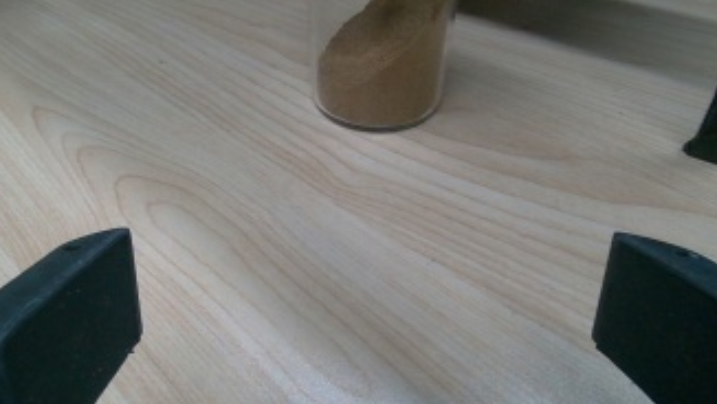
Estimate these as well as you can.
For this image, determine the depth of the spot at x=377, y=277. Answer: 132 mm.
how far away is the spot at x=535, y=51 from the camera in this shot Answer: 220 mm.
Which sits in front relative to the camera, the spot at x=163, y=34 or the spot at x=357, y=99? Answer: The spot at x=357, y=99.
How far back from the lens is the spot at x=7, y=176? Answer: 160 mm.
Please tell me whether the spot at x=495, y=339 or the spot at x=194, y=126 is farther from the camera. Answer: The spot at x=194, y=126.
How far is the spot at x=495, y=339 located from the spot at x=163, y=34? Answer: 212 mm.
